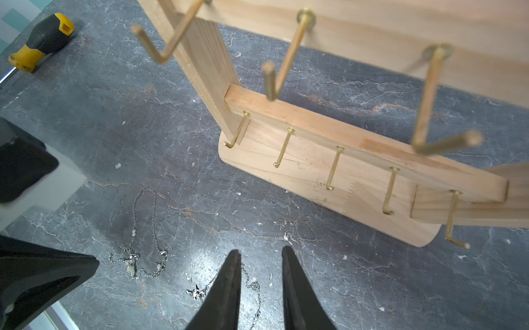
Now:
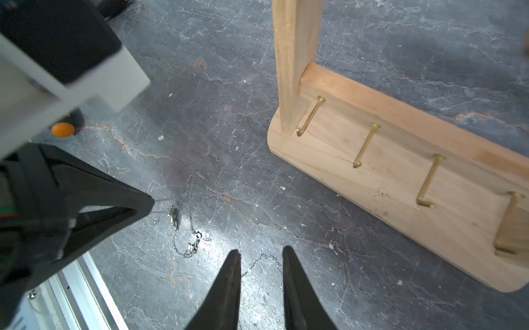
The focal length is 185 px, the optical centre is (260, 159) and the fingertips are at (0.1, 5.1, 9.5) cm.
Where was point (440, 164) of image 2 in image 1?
[342, 154]
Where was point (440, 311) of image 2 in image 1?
[378, 274]
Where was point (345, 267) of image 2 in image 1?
[299, 254]
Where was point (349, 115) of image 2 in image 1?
[271, 123]
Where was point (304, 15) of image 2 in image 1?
[201, 54]
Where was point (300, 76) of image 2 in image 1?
[223, 97]
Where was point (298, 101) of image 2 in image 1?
[232, 116]
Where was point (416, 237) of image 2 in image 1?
[352, 215]
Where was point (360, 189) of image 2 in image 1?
[302, 182]
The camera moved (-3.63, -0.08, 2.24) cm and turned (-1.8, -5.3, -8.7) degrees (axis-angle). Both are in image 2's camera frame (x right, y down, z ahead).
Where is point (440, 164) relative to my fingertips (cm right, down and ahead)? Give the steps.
In image 1: (342, 154)
Lens distortion: small
Corrected for the turn = (342, 154) rotated by (1.8, 5.3, 8.7) degrees = (364, 162)
Parallax in x = 364 − 440 = -76 px
Pixels from centre = 364 − 260 = 104 px
Depth = (focal length × move right − pixels from centre × move ahead) / parallax = (185 × (-3.63) − 104 × 2.24) / (-76) = (-671.55 − 232.96) / (-76) = -904.51 / (-76) = 11.9 cm
Right of the camera = (x − centre x) × depth / focal length = (440 − 260) × 11.9 / 185 = 11.6 cm
Down from the camera = (y − centre y) × depth / focal length = (164 − 159) × 11.9 / 185 = 0.3 cm
From the fingertips = (right, down, depth) − fingertips = (11.6, 0.3, 11.9) − (0.1, 5.1, 9.5) = (11.5, -4.8, 2.4) cm
Between the fingers? no
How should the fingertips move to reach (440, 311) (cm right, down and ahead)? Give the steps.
In image 1: (378, 274)
Lens distortion: small
Corrected for the turn = (378, 274) rotated by (1.8, 5.3, 8.7) degrees = (381, 291)
Parallax in x = 381 − 440 = -59 px
Pixels from centre = 381 − 260 = 121 px
Depth = (focal length × move right − pixels from centre × move ahead) / parallax = (185 × (-3.63) − 121 × 2.24) / (-59) = (-671.55 − 271.04) / (-59) = -942.59 / (-59) = 16.0 cm
Right of the camera ≈ 15.6 cm
Down from the camera ≈ 12.3 cm
From the fingertips = (right, down, depth) − fingertips = (15.6, 12.3, 16.0) − (0.1, 5.1, 9.5) = (15.5, 7.2, 6.5) cm
Between the fingers? no
